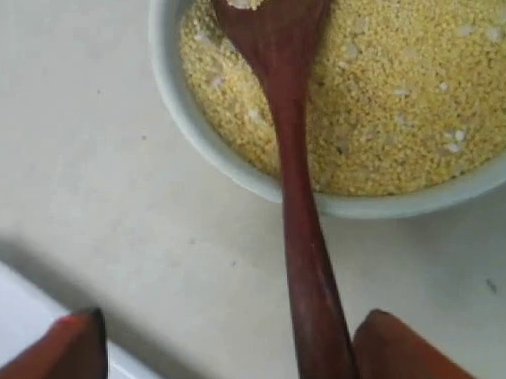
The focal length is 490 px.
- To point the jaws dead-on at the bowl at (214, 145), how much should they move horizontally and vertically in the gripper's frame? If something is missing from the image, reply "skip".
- 6 millimetres to the left, 41 millimetres up
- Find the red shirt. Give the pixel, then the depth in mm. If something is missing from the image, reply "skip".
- skip
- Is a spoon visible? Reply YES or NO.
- YES
